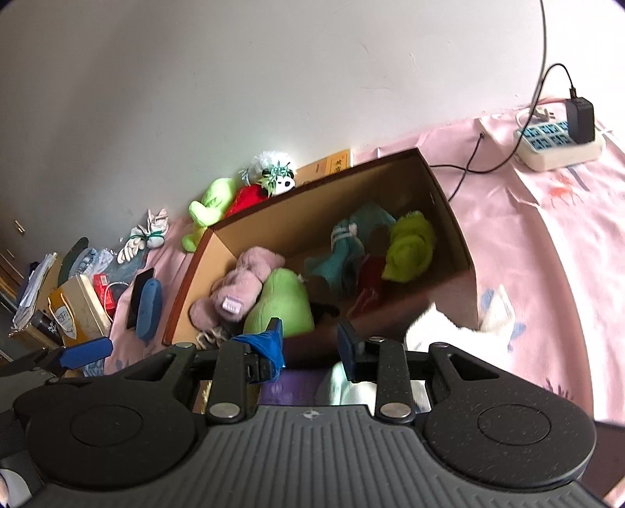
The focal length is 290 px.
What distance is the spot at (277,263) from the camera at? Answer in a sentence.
The z-distance from the camera to the spot at (277,263) is 41.1 centimetres.
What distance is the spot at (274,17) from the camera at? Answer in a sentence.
The z-distance from the camera to the spot at (274,17) is 40.9 centimetres.
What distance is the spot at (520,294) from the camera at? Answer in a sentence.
The z-distance from the camera to the spot at (520,294) is 25.0 centimetres.
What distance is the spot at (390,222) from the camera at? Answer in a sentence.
The z-distance from the camera to the spot at (390,222) is 36.4 centimetres.
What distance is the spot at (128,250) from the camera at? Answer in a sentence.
The z-distance from the camera to the spot at (128,250) is 77.4 centimetres.
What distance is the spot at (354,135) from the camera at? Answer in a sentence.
The z-distance from the camera to the spot at (354,135) is 57.9 centimetres.
